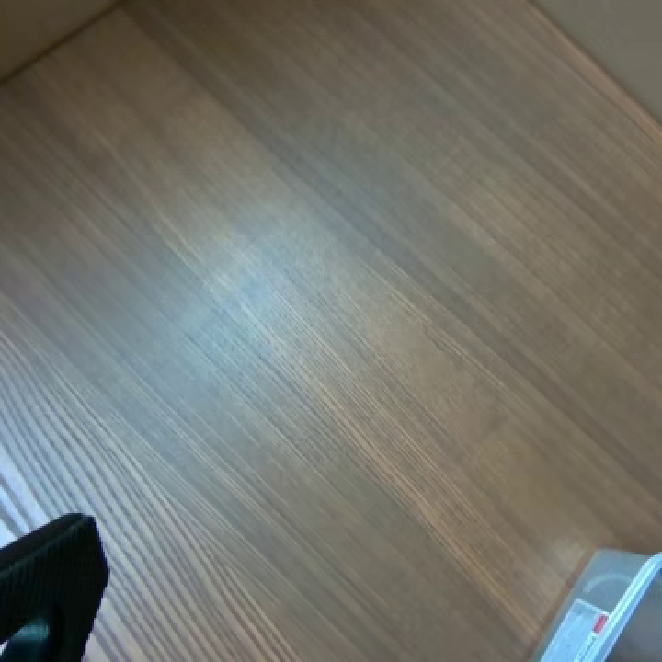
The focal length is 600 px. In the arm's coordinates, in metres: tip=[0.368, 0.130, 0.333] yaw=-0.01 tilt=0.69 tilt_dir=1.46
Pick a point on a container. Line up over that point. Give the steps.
Container: at (613, 624)
Where the gripper would land: (349, 487)
Gap right in the picture ≈ 0.152 m
Gap up in the picture ≈ -0.074 m
Picture right, in the arm's axes = (cos(yaw), sin(yaw)) = (cos(-0.01), sin(-0.01)) = (1.000, -0.010)
Picture up, in the arm's axes = (-sin(yaw), cos(yaw)) = (0.010, 1.000)
Move = gap right · picture right + gap up · picture up = 0.152 · (1.000, -0.010) + (-0.074) · (0.010, 1.000) = (0.151, -0.076) m
New position = tip + move = (0.368, 0.130) + (0.151, -0.076) = (0.519, 0.054) m
Distance to move = √(0.151² + (-0.076)²) = 0.169 m
Already lined up (within 0.02 m)? 0.169 ≥ 0.02, so no
